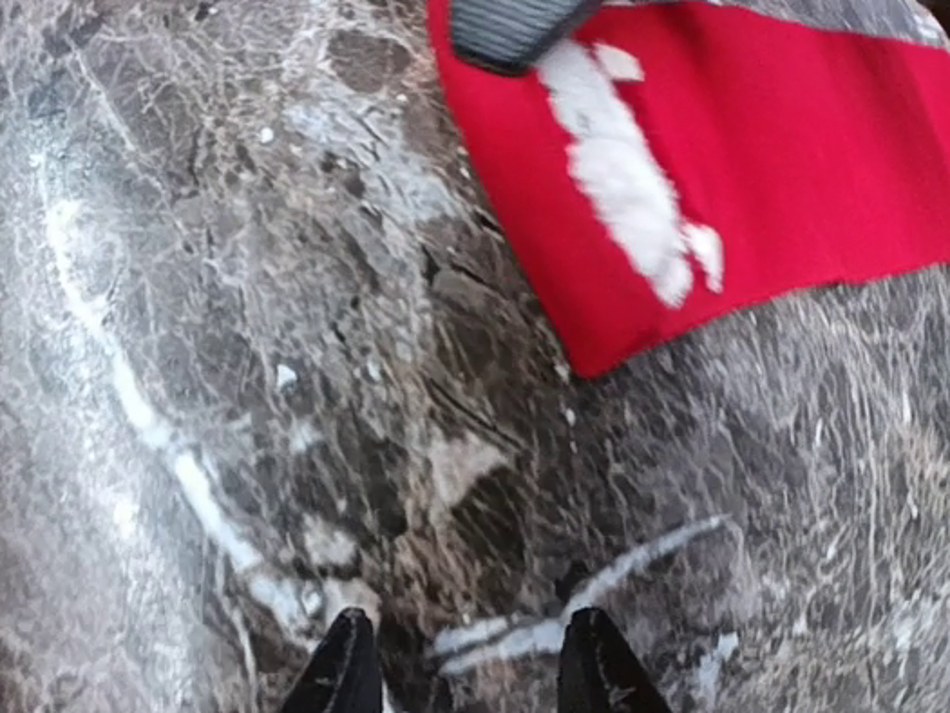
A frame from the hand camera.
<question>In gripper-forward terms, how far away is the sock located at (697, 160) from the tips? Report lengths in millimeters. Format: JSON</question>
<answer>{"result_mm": 84}</answer>
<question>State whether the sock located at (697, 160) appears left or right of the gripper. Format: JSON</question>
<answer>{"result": "right"}</answer>
